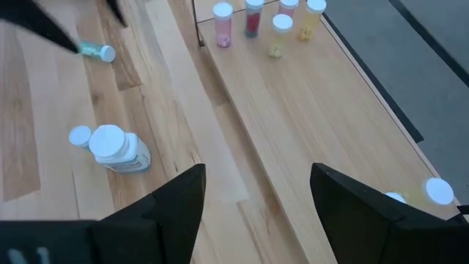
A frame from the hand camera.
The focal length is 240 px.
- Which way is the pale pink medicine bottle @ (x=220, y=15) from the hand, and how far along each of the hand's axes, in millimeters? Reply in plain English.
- That's 35 mm left, 91 mm up and 254 mm forward.
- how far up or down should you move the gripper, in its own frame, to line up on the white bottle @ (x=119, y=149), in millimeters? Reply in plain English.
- The up/down move of the end effector in its own frame that lines it up with the white bottle @ (x=119, y=149) is 55 mm down.
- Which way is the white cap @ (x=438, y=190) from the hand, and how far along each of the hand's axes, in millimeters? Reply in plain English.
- That's 189 mm right, 81 mm down and 106 mm forward.
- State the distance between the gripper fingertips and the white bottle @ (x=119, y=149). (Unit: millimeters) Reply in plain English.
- Close to 212 mm.
